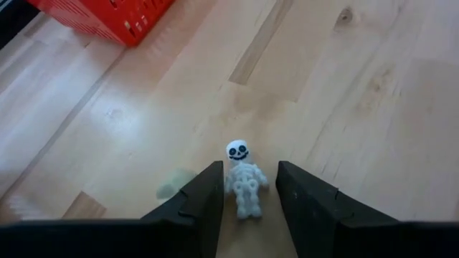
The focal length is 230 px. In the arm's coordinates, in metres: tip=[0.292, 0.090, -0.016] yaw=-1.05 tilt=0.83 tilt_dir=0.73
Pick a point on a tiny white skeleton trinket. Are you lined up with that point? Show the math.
Tiny white skeleton trinket: at (244, 184)
Where the gripper would land if lowered straight down: (253, 171)
Offset right in the image ≈ -0.003 m
Offset up in the image ≈ -0.009 m
Image right, in the arm's axes = (cos(yaw), sin(yaw)) = (cos(-1.05), sin(-1.05)) = (0.498, -0.867)
Image up, in the arm's axes = (-sin(yaw), cos(yaw)) = (0.867, 0.498)
Move = offset right × image right + offset up × image up = -0.003 × (0.498, -0.867) + (-0.009) × (0.867, 0.498) = (-0.009, -0.002) m
New position = tip + move = (0.292, 0.090) + (-0.009, -0.002) = (0.283, 0.088) m
Length of the move = √((-0.009)² + (-0.002)²) = 0.009 m
Lined up (within 0.02 m)? 0.009 < 0.02, so yes
